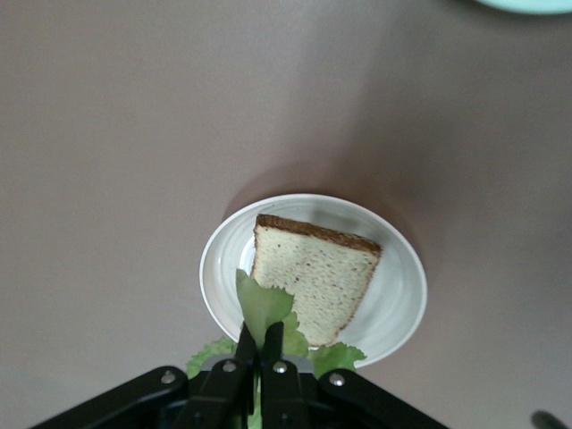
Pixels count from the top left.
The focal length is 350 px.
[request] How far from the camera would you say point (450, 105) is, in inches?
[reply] The depth is 9.3 inches.
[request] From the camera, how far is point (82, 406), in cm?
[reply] Roughly 9.7 centimeters from the viewpoint.
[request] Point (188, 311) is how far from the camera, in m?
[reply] Its depth is about 0.377 meters.
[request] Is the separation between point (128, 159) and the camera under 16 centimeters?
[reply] no
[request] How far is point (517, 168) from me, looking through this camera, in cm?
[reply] 24.9 centimeters from the camera.
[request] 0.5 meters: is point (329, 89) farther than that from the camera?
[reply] no
